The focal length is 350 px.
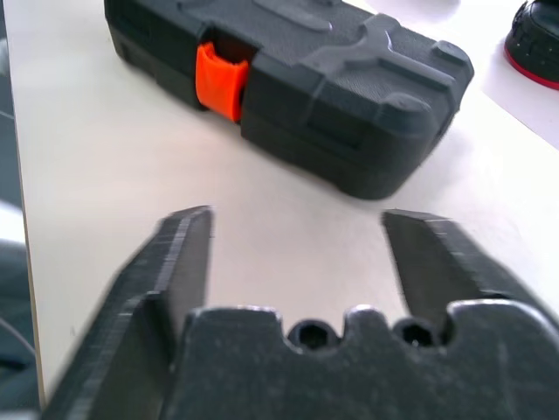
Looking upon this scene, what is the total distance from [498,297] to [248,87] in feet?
0.522

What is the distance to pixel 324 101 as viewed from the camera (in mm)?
171

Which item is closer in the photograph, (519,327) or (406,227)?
(519,327)

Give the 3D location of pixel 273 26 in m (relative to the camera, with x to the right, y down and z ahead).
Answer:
(0.000, -0.105, 0.200)

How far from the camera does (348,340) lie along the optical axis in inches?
2.22

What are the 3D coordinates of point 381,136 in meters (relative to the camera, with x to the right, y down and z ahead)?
(0.051, -0.034, 0.166)

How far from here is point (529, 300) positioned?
0.064 meters

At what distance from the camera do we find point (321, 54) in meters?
0.186

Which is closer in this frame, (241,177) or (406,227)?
(406,227)

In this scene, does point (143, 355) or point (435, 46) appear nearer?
point (143, 355)

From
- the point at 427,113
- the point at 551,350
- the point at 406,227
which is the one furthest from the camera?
the point at 427,113

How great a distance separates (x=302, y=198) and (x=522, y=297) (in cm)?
13.8

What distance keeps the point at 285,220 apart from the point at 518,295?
0.421ft

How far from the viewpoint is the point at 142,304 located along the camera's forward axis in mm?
63

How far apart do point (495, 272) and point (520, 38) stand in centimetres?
41.9

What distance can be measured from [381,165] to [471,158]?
69mm

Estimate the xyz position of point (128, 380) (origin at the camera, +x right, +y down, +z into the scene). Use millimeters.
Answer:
(-26, 31, 60)

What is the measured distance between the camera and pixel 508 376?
0.165ft

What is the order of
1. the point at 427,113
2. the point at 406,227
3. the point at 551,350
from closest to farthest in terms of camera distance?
the point at 551,350
the point at 406,227
the point at 427,113

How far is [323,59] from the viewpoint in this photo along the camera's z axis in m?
0.182

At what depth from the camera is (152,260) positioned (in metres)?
0.068

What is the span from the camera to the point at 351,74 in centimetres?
17.9

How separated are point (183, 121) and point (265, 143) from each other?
0.187 feet
